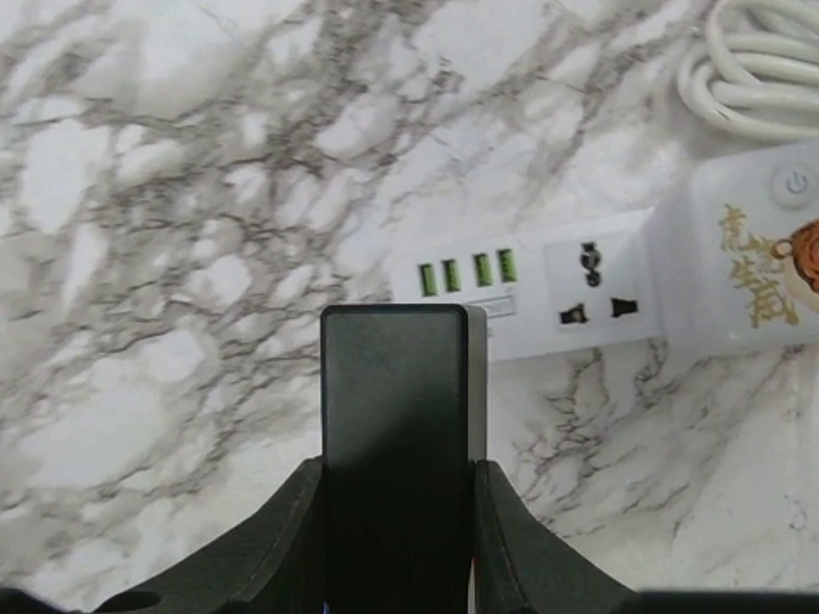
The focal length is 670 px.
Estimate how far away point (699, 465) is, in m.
0.281
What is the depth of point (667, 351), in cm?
28.1
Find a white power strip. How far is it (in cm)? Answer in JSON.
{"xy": [557, 290], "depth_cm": 25.6}
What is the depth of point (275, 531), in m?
0.102
